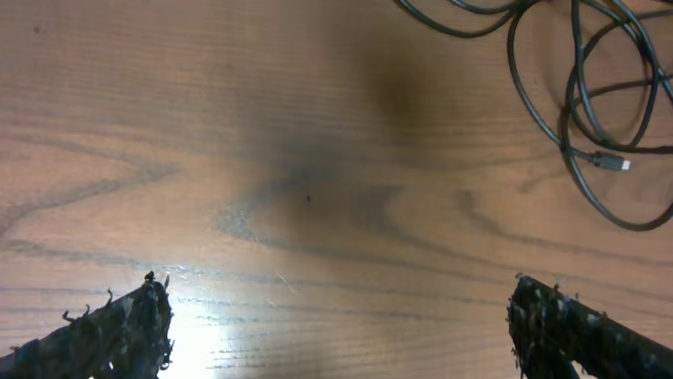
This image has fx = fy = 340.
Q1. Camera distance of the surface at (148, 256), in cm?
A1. about 21.2cm

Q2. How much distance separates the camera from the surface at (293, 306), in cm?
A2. about 22.4cm

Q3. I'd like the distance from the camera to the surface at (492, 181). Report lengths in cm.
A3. about 26.2cm

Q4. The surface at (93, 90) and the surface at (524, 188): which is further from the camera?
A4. the surface at (524, 188)

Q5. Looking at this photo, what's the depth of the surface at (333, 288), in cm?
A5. about 23.0cm

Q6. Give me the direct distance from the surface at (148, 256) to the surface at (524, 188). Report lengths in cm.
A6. about 27.4cm

